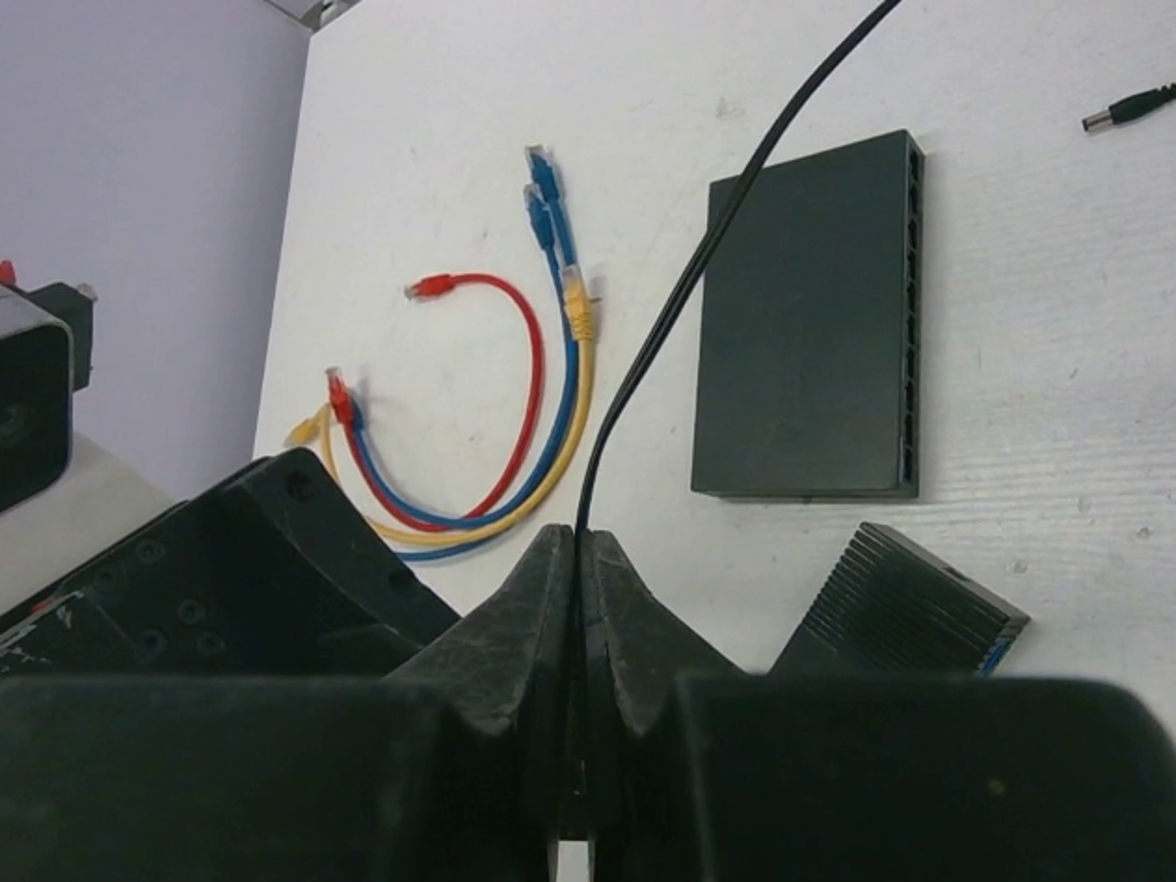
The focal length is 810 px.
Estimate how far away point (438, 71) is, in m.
0.64
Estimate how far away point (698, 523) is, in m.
0.41
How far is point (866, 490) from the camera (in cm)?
33.2
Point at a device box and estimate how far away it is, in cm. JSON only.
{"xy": [808, 386], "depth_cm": 35.6}
